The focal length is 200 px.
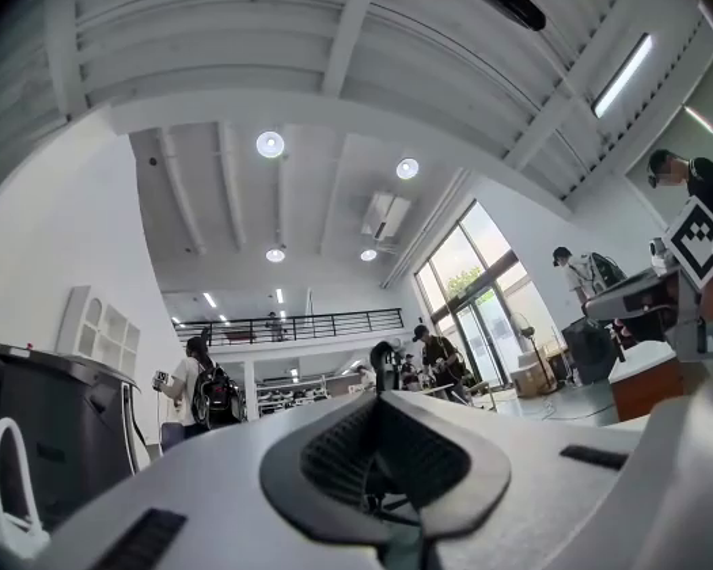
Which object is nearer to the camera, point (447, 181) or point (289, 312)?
point (447, 181)

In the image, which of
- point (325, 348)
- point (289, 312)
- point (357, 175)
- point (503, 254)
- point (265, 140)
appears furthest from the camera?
point (289, 312)

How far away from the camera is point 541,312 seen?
311.8 centimetres

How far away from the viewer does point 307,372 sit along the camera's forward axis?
649.1 cm

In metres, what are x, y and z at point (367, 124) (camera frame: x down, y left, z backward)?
(-1.080, -0.049, -1.180)

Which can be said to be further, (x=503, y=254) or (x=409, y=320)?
(x=409, y=320)

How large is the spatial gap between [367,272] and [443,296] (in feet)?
10.155

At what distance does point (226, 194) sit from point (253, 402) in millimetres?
5497

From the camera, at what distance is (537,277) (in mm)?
2963

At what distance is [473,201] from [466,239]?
104.3 cm

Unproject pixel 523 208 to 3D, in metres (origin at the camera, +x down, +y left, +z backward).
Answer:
(-1.561, -3.221, -3.132)

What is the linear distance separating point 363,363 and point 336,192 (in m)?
5.546

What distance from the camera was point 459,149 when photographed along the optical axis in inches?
55.01

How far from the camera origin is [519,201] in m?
3.195

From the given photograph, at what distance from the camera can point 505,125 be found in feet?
4.607

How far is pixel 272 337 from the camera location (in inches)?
231.81

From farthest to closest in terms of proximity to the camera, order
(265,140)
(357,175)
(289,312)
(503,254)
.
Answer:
(289,312), (357,175), (503,254), (265,140)

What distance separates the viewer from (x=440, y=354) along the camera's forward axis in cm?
242.5

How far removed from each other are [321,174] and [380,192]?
1.634 metres

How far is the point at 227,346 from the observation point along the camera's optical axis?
196.36 inches

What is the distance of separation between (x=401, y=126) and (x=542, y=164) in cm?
214.9

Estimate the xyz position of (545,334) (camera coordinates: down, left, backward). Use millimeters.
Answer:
(956, -3683, -2984)
